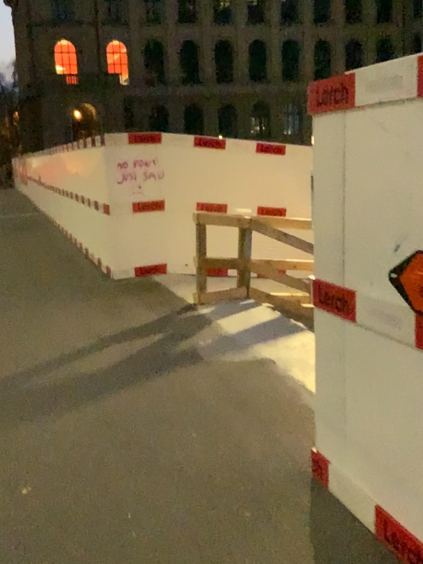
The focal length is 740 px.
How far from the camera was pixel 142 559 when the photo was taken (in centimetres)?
332

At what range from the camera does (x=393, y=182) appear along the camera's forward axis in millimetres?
3052

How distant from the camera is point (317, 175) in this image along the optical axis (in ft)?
11.8

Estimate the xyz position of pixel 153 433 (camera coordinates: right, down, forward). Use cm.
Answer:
(-37, 97, 474)

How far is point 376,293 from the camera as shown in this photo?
10.8ft

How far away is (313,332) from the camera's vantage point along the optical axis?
3.87m

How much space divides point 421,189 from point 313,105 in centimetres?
87

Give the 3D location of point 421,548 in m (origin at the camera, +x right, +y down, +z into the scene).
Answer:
(0.88, 1.11, 3.08)

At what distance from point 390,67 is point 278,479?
7.37ft

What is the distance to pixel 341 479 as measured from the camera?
3.68 m

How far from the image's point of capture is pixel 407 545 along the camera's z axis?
3158 millimetres

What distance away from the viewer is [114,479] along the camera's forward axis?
4152mm

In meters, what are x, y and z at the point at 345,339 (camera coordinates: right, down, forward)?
(0.65, 0.28, 3.63)

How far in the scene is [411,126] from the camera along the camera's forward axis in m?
2.87
